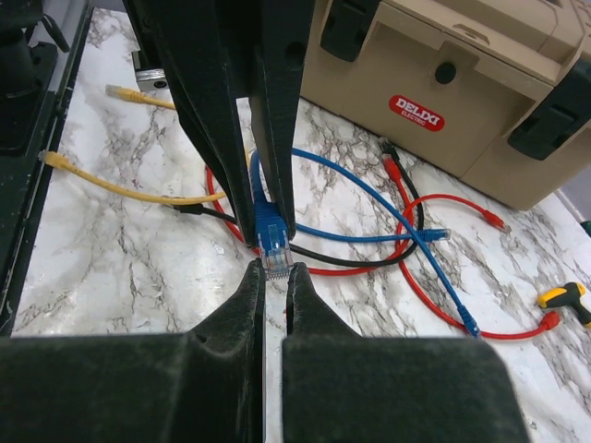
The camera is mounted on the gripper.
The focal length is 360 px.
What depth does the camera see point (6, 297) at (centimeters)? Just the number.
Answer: 27.0
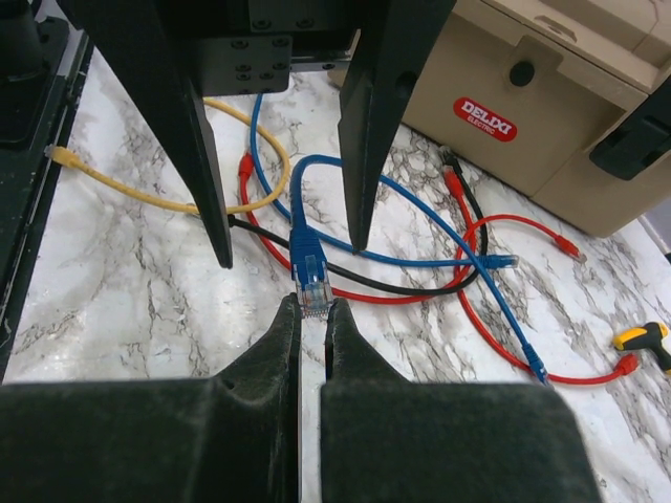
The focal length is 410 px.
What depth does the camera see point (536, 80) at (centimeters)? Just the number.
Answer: 41.6
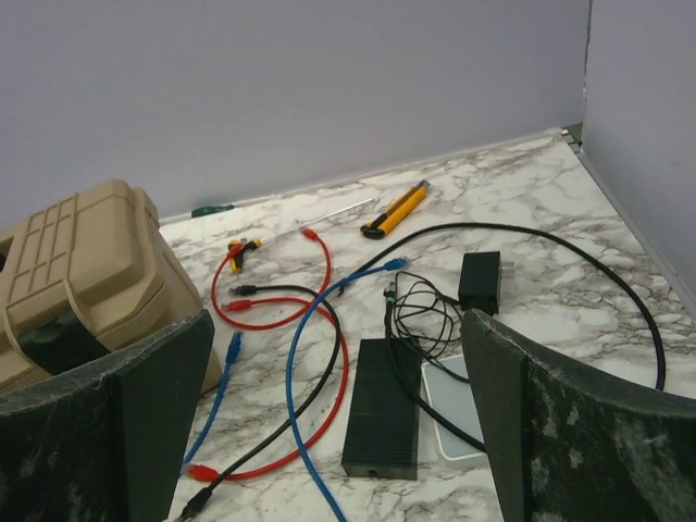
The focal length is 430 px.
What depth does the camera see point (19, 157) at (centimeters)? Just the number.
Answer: 78.3
